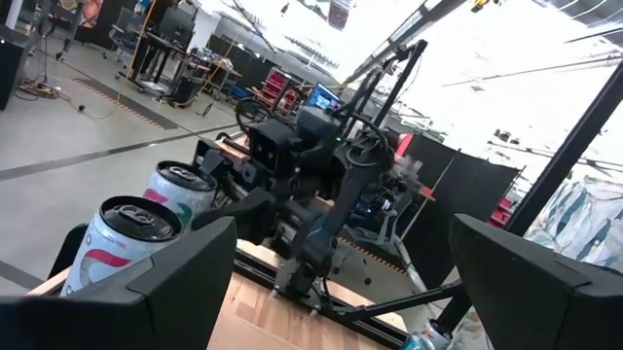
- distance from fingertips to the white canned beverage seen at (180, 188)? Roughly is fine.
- 20 centimeters
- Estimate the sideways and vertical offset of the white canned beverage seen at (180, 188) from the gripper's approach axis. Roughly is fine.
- left 12 centimeters; down 4 centimeters
